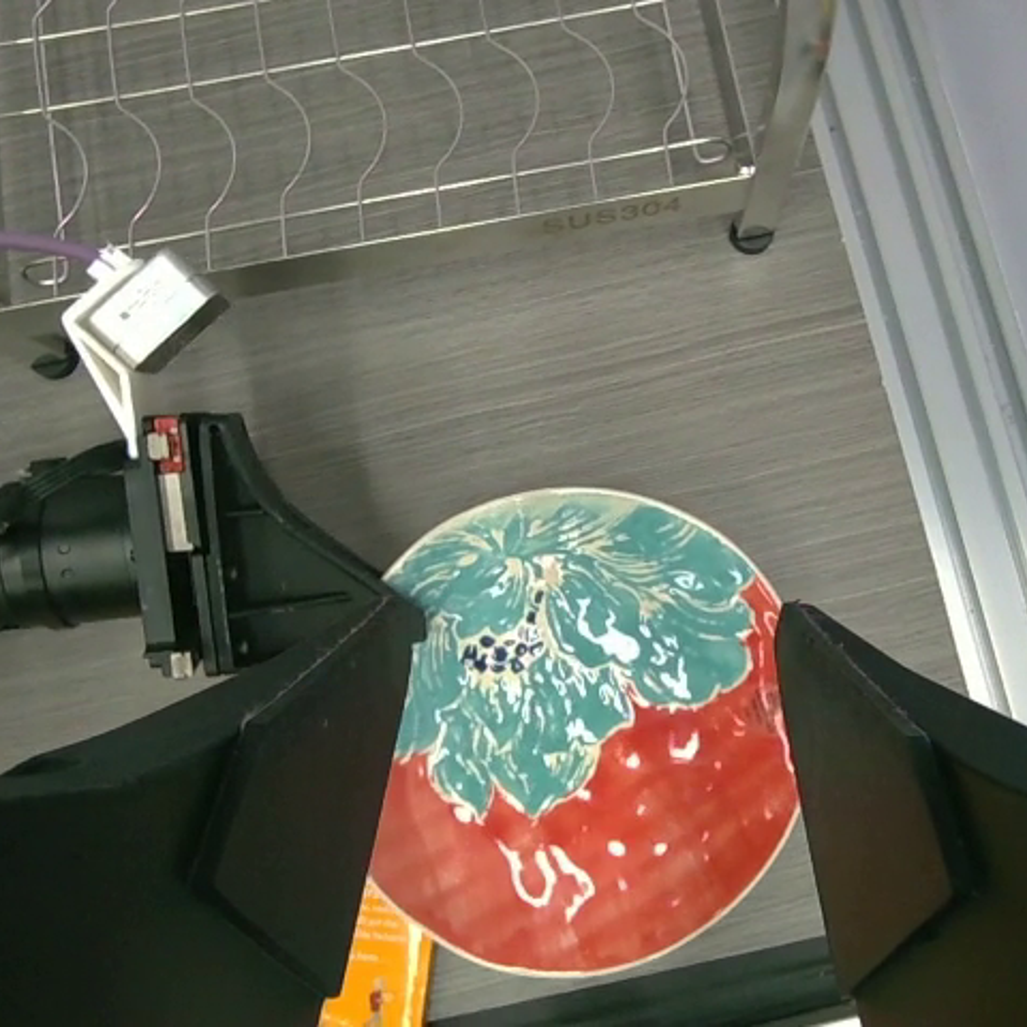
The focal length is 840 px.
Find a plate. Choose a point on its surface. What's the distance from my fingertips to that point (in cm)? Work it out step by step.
Where the fingertips would meet: at (588, 614), depth: about 14.9 cm
Plate: at (589, 801), depth: about 34.8 cm
Ahead = object depth - fingertip depth = 34.8 - 14.9 = 19.9 cm
Right of the fingertips: about -0.3 cm
Down from the fingertips: about 10.2 cm
Straight-line distance = sqrt(ahead^2 + right^2 + down^2) = sqrt(19.9^2 + (-0.3)^2 + 10.2^2) = 22.4 cm
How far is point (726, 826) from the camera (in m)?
0.34
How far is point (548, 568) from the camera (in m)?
0.36
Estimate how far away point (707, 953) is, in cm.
39.3
